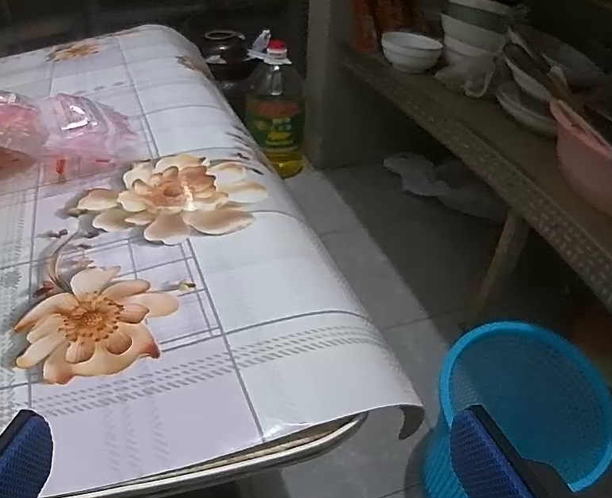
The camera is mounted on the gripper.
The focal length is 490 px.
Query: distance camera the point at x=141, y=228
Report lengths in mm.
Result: 296 mm
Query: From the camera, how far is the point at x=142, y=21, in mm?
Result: 1365 mm
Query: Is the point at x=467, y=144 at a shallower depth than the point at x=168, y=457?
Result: no
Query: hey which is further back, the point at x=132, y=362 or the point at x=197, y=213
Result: the point at x=197, y=213
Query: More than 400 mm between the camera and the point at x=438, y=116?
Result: yes
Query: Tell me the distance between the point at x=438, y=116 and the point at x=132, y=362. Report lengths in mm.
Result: 722 mm
